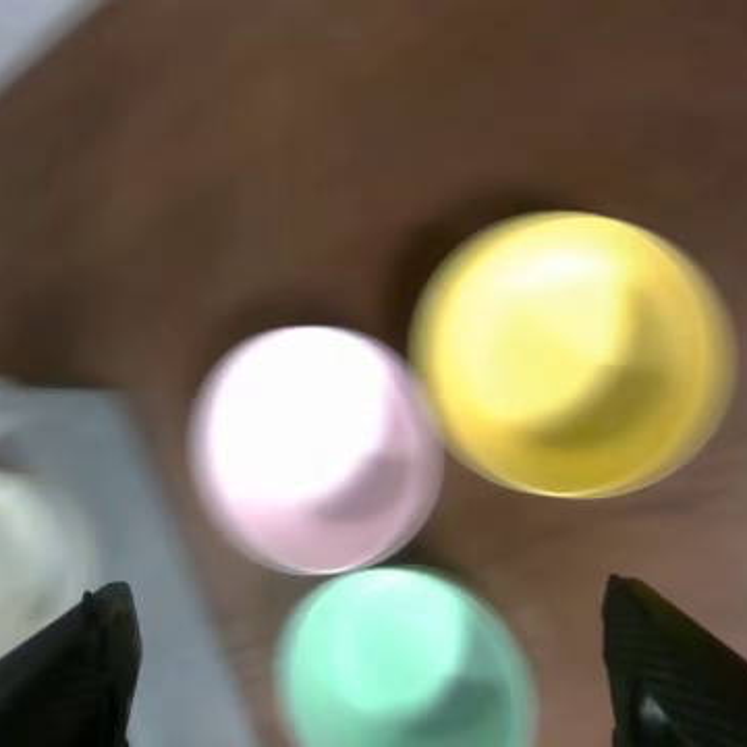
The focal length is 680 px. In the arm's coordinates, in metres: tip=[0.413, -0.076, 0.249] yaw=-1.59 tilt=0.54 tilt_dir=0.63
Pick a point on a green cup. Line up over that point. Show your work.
Green cup: pixel (405, 673)
Going straight down, the gripper lands at: (526, 441)
Error right in the image ≈ -0.064 m
Error up in the image ≈ -0.129 m
Image right, in the arm's axes = (cos(yaw), sin(yaw)) = (cos(-1.59), sin(-1.59)) = (-0.019, -1.000)
Image up, in the arm's axes = (-sin(yaw), cos(yaw)) = (1.000, -0.019)
Move = error right × image right + error up × image up = -0.064 × (-0.019, -1.000) + (-0.129) × (1.000, -0.019) = (-0.128, 0.066) m
Goal = tip + move = (0.413, -0.076) + (-0.128, 0.066) = (0.285, -0.010) m
Length of the move = √((-0.128)² + 0.066²) = 0.144 m
Lined up before moving (within 0.02 m)? 0.144 ≥ 0.02, so no
